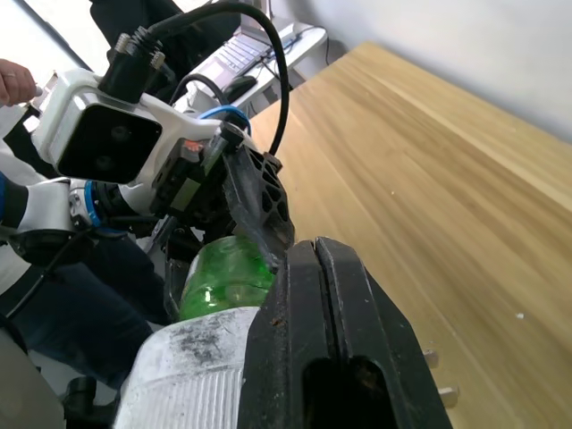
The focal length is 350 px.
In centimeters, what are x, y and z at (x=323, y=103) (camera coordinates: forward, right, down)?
(58.4, 6.3, -18.5)

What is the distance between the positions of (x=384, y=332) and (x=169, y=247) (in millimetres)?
170

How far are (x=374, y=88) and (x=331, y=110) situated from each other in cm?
7.4

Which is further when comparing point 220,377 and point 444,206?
point 444,206

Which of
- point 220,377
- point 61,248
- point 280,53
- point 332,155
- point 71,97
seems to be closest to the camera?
point 220,377

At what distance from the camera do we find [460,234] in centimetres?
32.1

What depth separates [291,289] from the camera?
71 mm

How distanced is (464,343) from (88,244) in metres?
0.327

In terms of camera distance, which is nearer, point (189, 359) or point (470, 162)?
point (189, 359)

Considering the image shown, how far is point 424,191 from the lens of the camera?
0.371 meters

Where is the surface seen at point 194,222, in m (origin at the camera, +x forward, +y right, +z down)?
(0.189, -0.050, 0.005)

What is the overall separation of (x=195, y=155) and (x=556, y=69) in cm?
41.0

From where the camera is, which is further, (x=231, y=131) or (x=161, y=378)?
(x=231, y=131)

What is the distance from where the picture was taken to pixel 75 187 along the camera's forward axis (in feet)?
1.010

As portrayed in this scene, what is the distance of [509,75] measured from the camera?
423 mm

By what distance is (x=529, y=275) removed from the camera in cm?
27.2

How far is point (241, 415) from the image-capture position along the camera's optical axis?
0.055 m

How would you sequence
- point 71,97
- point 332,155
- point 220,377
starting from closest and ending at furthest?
1. point 220,377
2. point 71,97
3. point 332,155

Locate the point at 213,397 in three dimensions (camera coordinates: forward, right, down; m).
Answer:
(0.077, -0.016, 0.041)

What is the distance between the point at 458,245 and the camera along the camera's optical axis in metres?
0.316

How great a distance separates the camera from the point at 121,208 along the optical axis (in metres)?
0.298

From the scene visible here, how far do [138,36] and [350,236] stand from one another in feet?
0.933

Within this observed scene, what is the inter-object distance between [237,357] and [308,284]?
2.8 centimetres
